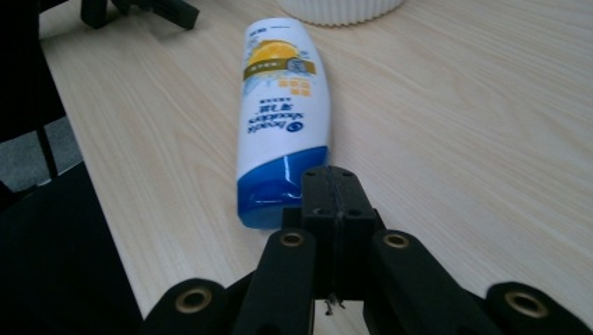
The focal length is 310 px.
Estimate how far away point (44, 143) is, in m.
0.46
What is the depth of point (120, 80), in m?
0.29
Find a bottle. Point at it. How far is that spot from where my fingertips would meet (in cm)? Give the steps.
Where the fingertips would meet: pixel (320, 185), depth ≈ 11.2 cm
Bottle: pixel (284, 103), depth ≈ 18.3 cm
Forward = object depth - fingertip depth = 18.3 - 11.2 = 7.1 cm
Right of the fingertips ≈ -1.6 cm
Down from the fingertips ≈ -4.5 cm
Total distance = √(forward² + right² + down²) = √(7.1² + (-1.6)² + (-4.5)²) = 8.6 cm
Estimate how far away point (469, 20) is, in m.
0.25
